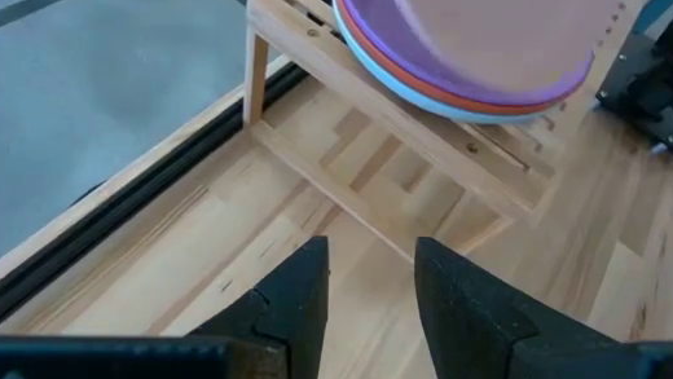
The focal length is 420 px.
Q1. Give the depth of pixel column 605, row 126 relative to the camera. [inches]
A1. 23.2in

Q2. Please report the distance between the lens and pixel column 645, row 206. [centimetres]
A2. 53.0cm

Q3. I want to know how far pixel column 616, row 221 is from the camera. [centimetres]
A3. 50.8cm

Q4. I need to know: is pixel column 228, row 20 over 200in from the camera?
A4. no

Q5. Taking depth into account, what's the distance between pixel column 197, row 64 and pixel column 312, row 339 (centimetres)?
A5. 165.1cm

